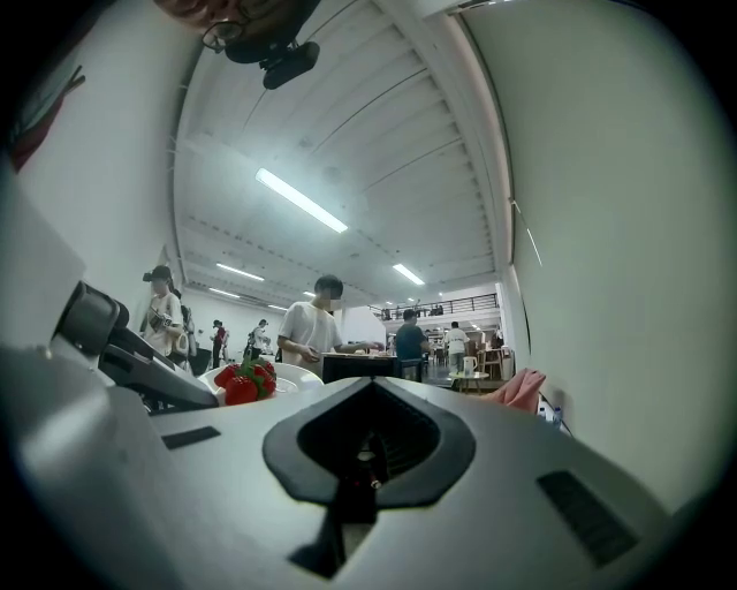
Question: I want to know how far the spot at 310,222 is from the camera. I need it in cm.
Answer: 249.1 centimeters

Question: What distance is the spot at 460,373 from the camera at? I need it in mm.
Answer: 2211 millimeters

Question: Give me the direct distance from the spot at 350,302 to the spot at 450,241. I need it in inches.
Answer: 133.2 inches

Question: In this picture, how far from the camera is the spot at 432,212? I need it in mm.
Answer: 2196 millimeters

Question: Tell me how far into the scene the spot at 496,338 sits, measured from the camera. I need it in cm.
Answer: 385.9 centimeters

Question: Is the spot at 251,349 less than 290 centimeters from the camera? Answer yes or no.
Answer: no

